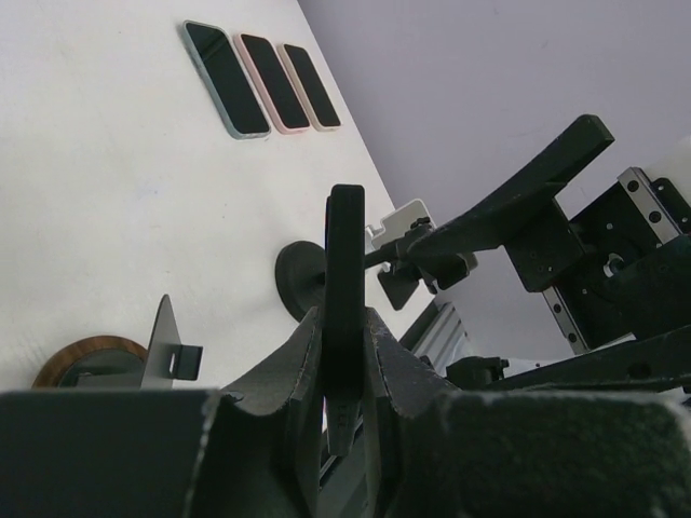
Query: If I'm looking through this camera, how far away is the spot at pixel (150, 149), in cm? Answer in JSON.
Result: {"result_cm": 41.0}
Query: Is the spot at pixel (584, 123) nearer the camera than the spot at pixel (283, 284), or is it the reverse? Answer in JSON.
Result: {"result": "spot at pixel (584, 123)"}
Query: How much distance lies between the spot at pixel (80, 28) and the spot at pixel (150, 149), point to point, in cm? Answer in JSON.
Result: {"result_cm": 12.4}
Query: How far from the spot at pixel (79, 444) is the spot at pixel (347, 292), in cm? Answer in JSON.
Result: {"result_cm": 10.0}
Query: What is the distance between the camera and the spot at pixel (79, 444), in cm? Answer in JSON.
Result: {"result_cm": 3.2}
